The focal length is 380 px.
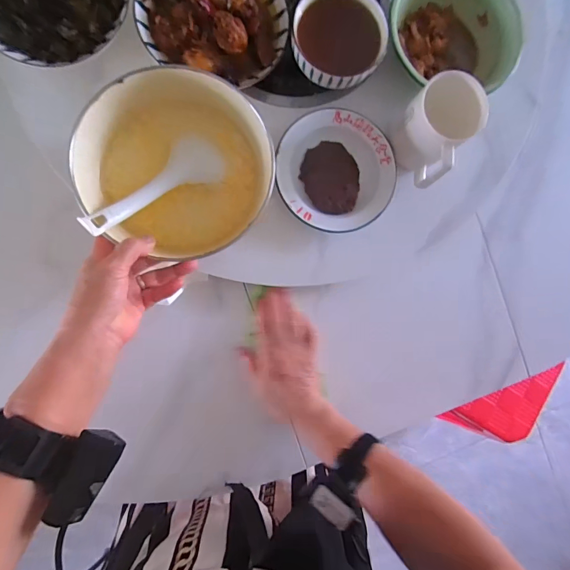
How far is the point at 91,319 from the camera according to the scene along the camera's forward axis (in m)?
0.33

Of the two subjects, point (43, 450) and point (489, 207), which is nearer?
point (43, 450)

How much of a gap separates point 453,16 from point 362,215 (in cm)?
31.7

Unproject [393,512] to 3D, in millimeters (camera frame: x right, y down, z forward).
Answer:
(109, 229, 378)

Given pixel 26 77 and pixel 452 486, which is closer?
pixel 26 77

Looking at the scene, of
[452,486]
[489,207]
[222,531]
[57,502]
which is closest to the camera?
[57,502]

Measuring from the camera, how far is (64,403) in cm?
31.0

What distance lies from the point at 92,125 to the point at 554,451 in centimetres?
182.2

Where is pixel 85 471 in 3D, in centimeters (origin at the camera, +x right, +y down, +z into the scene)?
(-15.8, 14.7, 29.8)

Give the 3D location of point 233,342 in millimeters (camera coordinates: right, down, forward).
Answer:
(-69, 77, 505)

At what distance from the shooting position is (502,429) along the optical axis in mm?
914

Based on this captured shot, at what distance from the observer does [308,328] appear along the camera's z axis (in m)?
0.50

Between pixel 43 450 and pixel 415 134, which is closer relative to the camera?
pixel 43 450

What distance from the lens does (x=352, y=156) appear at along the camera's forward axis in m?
0.50

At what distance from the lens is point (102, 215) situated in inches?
15.06

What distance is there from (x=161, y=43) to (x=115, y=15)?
65 millimetres

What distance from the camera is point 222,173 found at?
0.45 m

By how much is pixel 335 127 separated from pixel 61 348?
401mm

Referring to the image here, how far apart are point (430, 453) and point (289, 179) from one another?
135.3 cm

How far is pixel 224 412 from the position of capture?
0.51 meters

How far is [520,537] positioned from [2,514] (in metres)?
1.87

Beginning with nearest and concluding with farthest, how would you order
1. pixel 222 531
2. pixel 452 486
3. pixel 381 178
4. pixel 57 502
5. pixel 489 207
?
pixel 57 502 < pixel 222 531 < pixel 381 178 < pixel 489 207 < pixel 452 486

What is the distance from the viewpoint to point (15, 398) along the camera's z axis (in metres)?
0.30
